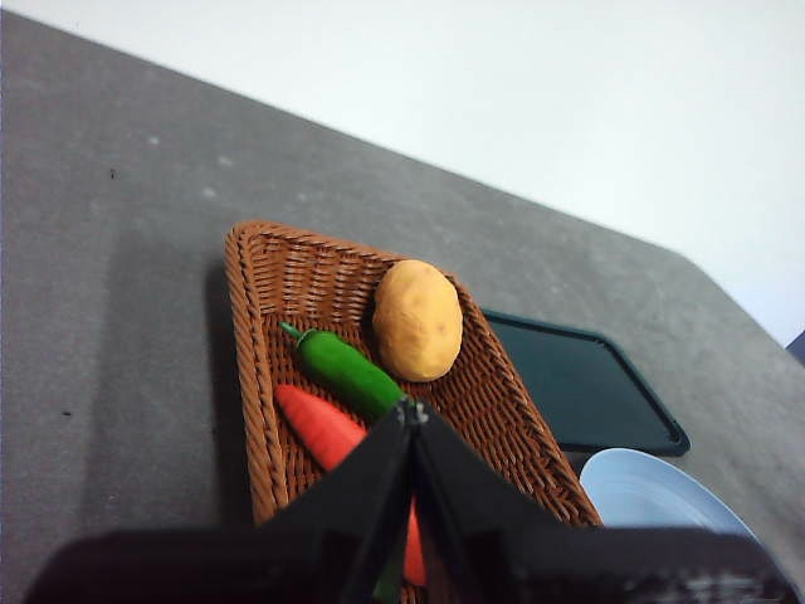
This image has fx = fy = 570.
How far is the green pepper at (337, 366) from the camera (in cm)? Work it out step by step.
Real size ≈ 3.0 cm
Edges: (323, 385), (352, 347)
Size in the image = sqrt((352 - 323)^2 + (385 - 347)^2) = 48 px
Distance from the camera = focal length * real size / size in the image = 570 * 3.0 / 48 = 35.6 cm
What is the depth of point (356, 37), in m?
0.704
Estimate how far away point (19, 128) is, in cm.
44.5
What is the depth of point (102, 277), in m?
0.370
